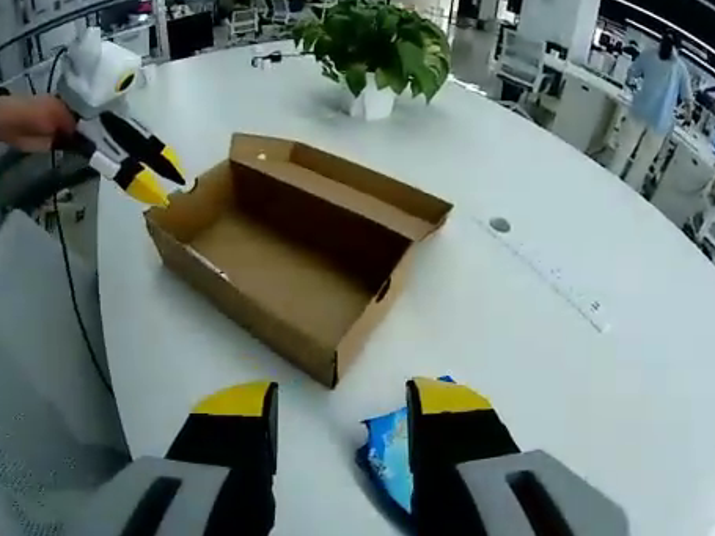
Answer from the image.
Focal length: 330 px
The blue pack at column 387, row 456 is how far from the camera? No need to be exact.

24 cm

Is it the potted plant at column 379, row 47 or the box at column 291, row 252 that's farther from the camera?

the potted plant

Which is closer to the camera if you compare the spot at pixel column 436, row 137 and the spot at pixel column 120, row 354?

the spot at pixel column 120, row 354

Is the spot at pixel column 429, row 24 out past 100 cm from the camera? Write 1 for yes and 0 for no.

0

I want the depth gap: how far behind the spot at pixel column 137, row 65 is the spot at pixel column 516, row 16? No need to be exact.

358 cm

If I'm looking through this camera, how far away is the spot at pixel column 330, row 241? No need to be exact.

42 cm

